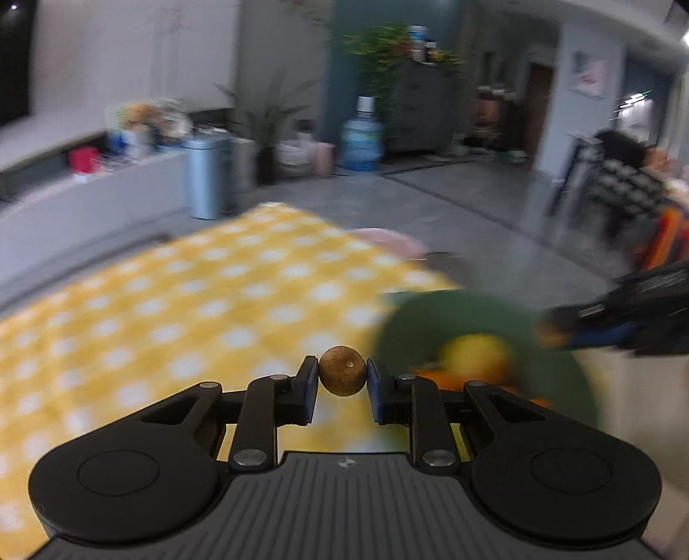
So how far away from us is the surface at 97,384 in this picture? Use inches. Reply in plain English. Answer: The camera depth at the surface at 97,384 is 9.2in.
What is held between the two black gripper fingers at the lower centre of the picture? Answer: It is a small, round, shiny brown object.
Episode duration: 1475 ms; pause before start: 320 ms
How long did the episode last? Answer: 1475 ms
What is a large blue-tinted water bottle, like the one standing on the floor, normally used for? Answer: Storing drinking water
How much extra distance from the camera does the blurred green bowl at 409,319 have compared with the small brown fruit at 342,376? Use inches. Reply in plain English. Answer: Measured from the camera, the blurred green bowl at 409,319 sits behind the small brown fruit at 342,376 by 5.8in.
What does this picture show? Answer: A black gripper holds a small round brown object near a table with a yellow and white checked cloth and a green bowl, with a blurred room behind.
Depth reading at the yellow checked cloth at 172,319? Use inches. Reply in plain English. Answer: The camera depth at the yellow checked cloth at 172,319 is 12.7in.
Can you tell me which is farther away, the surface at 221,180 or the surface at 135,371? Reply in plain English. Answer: Of the surface at 221,180 and the surface at 135,371, the more remote from the camera is the surface at 221,180.
